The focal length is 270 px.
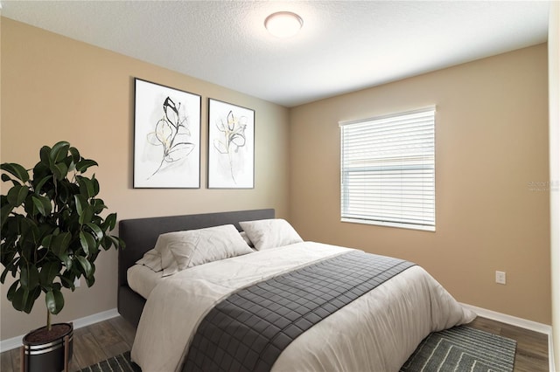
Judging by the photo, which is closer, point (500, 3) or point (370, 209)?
point (500, 3)

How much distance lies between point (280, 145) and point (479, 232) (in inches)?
110

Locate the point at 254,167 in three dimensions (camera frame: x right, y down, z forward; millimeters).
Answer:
(-371, -271, 3951)

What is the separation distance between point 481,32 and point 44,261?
3593 millimetres

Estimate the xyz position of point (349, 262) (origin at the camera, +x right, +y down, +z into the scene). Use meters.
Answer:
(0.61, 0.67, 2.40)

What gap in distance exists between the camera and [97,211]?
1.79 m

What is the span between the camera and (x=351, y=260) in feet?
8.07

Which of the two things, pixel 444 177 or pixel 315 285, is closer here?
pixel 315 285

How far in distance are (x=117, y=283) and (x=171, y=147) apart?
1.47 m

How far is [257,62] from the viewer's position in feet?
9.32

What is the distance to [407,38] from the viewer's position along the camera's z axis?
2.37 m

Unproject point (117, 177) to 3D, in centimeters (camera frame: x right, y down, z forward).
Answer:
(-158, -8, 267)

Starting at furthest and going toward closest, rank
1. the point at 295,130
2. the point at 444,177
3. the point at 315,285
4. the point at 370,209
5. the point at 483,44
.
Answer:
the point at 295,130 > the point at 370,209 > the point at 444,177 > the point at 483,44 > the point at 315,285

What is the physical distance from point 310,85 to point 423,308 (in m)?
2.71

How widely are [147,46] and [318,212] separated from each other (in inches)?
116

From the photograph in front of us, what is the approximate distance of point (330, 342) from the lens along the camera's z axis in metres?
1.34

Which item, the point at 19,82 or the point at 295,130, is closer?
the point at 19,82

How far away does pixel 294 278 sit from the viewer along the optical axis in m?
2.01

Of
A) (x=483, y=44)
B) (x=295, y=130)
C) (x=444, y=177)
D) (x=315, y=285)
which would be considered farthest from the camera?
(x=295, y=130)

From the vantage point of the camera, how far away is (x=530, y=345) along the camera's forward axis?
2.22 meters

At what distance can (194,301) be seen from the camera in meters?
1.71

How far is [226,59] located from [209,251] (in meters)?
1.90

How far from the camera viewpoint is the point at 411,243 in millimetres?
3213
